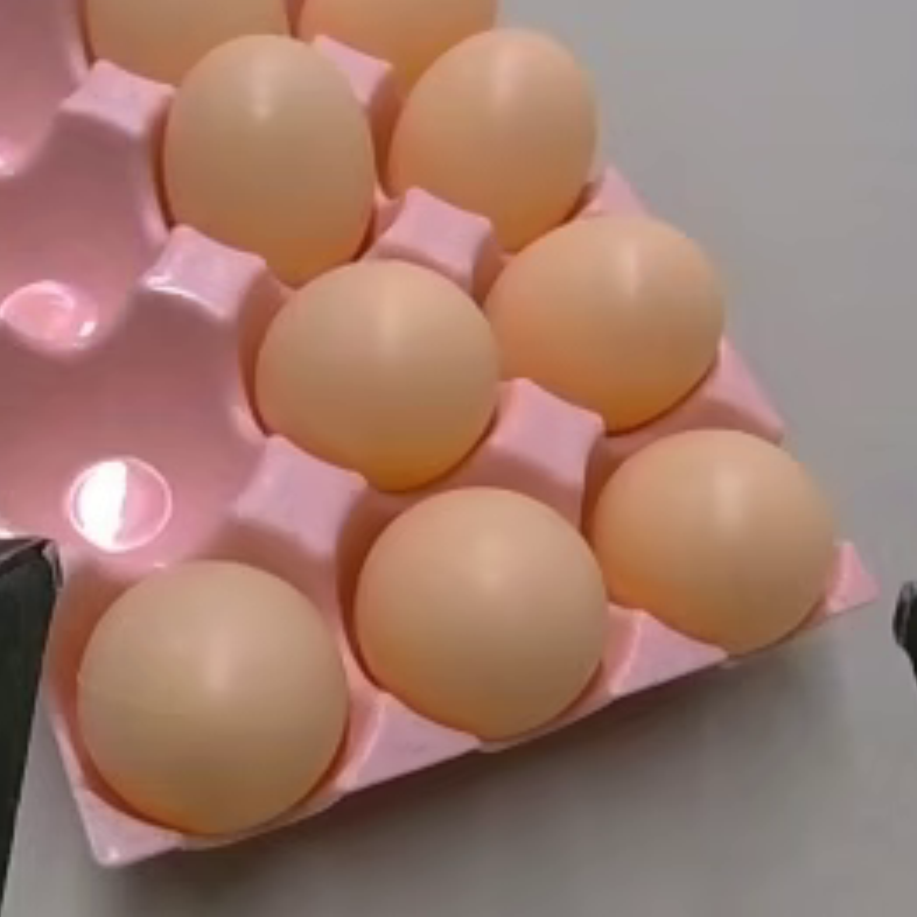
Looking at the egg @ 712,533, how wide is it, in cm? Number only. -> 4
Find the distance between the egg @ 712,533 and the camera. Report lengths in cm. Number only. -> 22
